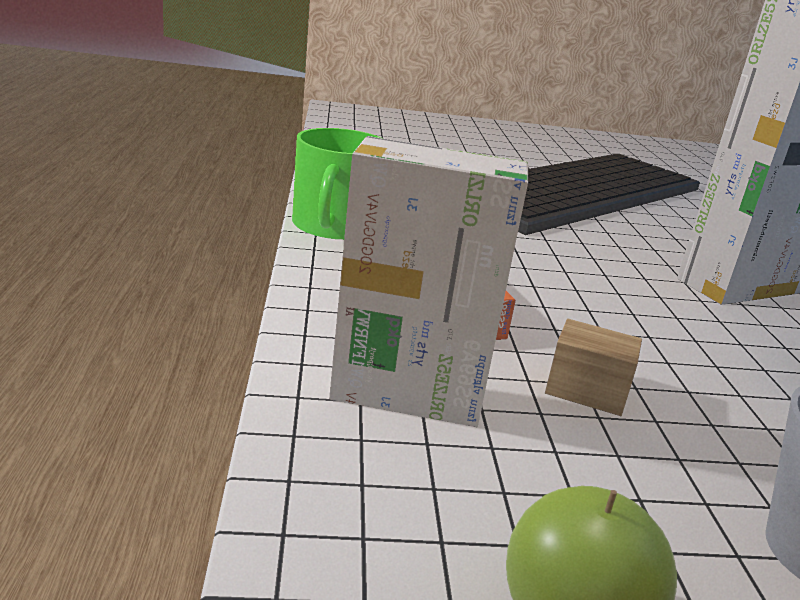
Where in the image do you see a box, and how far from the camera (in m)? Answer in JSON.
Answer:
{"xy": [424, 277], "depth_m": 0.413}

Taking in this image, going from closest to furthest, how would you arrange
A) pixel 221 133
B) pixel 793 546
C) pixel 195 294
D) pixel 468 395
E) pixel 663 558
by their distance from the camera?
1. pixel 663 558
2. pixel 793 546
3. pixel 468 395
4. pixel 195 294
5. pixel 221 133

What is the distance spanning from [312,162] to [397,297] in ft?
0.920

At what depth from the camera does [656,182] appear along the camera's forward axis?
934 millimetres

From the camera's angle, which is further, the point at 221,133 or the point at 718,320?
the point at 221,133

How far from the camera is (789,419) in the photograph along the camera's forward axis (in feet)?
1.201

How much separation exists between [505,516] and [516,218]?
0.154 m

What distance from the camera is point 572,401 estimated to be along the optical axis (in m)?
0.489

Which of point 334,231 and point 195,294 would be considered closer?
point 334,231

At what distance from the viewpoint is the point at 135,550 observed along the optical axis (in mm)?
1217

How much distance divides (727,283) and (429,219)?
0.370 metres

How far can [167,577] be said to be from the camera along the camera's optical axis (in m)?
1.177

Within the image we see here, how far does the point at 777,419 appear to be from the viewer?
1.645ft

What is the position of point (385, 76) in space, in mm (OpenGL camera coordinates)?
(-23, 352, -1181)

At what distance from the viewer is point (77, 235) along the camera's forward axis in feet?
7.452

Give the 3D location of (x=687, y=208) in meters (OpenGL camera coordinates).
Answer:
(0.349, 0.111, -0.908)

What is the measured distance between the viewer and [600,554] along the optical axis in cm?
28.6

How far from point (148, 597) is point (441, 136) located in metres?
0.820
